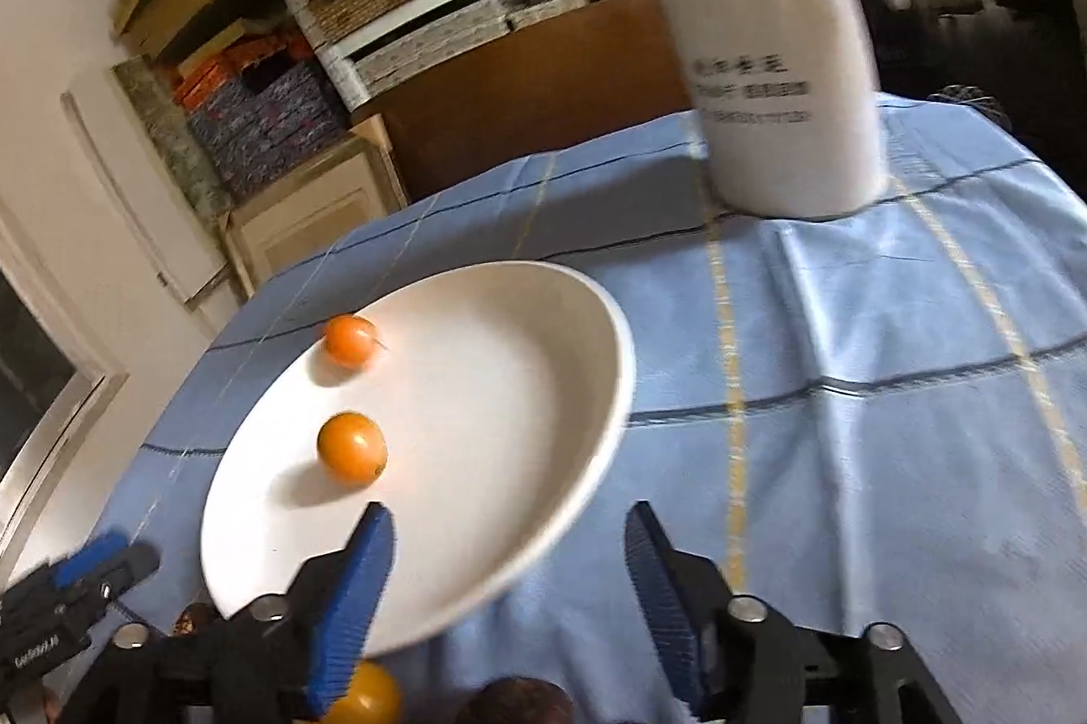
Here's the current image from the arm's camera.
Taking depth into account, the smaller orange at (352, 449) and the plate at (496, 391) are 8.2 centimeters apart.
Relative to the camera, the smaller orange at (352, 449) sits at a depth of 24.1 centimeters.
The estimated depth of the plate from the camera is 26.7 centimeters.
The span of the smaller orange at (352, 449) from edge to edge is 3.9 centimeters.
